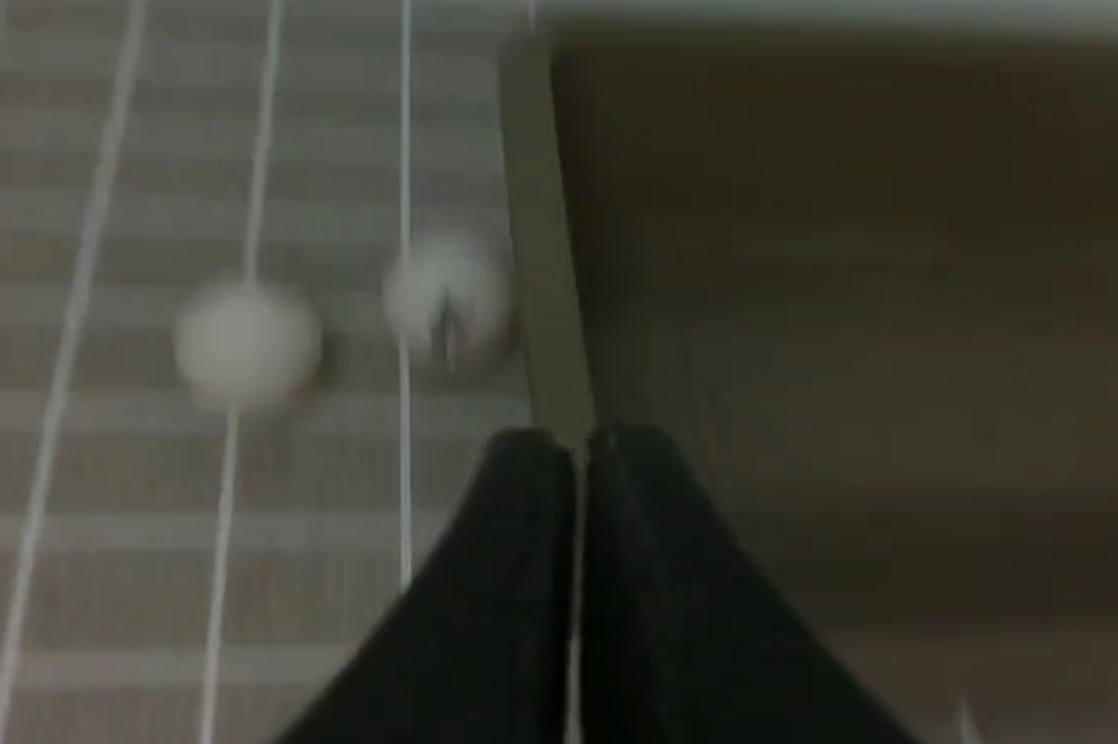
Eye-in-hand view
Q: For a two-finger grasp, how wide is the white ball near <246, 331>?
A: Best guess: 4.0 cm.
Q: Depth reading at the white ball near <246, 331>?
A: Roughly 42.2 cm from the viewpoint.
